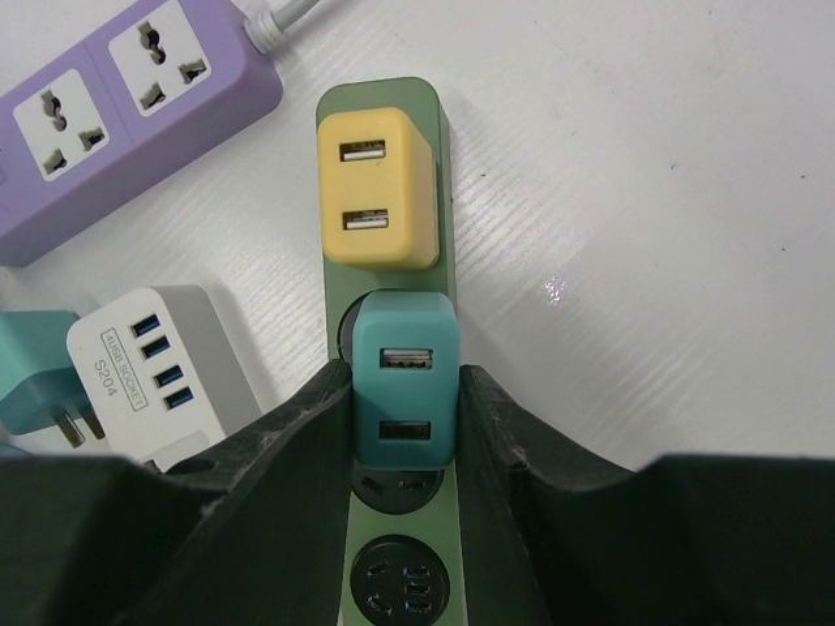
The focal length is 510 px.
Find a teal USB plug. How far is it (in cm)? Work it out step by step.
Pixel: (407, 335)
Endpoints: (354, 380), (457, 380)
Span in the image = 457 − 354 = 103 px
True span ≈ 2.4 cm
Depth = focal length × true span / span in the image = 510 × 2.4 / 103 = 11.9 cm
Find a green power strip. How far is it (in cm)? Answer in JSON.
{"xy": [433, 524], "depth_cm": 18.3}
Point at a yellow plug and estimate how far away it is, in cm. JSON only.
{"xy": [375, 157], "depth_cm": 13.2}
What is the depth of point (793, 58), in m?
0.183
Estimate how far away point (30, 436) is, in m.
0.241
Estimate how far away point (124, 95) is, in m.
0.194
